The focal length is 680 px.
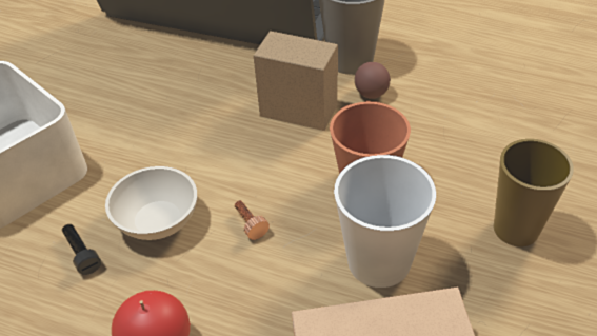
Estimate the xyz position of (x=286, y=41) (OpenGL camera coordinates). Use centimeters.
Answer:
(-1.2, 13.8, -74.7)

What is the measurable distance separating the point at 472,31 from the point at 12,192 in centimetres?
59.5

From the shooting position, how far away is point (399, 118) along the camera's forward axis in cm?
67.4

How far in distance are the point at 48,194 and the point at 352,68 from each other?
0.375 m

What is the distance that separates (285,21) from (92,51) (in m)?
0.256

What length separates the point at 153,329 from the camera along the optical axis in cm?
53.9

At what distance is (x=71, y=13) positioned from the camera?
95.7 cm

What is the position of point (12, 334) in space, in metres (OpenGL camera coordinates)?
(-0.248, -0.145, -0.604)

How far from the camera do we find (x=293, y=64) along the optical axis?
720mm

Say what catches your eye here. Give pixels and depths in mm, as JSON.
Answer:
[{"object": "box", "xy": [297, 80], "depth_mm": 733}, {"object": "ball", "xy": [372, 80], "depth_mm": 778}]

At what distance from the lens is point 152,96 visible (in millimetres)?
826

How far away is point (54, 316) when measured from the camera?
2.017 ft

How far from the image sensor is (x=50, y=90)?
2.758 ft

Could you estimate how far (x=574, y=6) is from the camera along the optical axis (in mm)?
935
